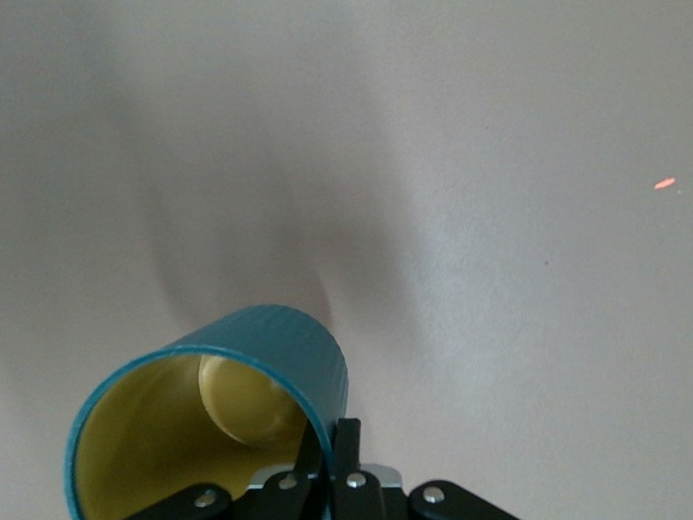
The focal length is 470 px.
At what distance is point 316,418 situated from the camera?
0.440 feet

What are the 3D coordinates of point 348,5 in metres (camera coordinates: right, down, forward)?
(0.001, -0.139, 0.258)

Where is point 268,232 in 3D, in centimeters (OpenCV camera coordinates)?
(-4.4, -1.6, 27.0)

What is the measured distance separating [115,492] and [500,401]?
0.665 ft

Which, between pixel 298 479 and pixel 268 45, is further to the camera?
pixel 268 45

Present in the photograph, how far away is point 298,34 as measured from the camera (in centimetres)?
26.1

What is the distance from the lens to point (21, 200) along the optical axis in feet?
0.916

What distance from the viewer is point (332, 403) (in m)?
0.155

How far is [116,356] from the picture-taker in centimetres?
28.2

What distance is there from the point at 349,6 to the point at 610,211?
0.600 ft

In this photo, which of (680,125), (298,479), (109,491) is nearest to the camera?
(298,479)

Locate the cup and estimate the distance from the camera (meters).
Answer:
(204, 424), 0.201 meters

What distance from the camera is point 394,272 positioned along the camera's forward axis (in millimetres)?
267

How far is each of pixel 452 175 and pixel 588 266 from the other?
9.2 cm

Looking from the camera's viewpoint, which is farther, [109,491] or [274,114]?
[274,114]

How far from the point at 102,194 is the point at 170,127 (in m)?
0.056

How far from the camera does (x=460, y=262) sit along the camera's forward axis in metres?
0.264

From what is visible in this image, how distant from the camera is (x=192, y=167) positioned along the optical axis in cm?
27.1
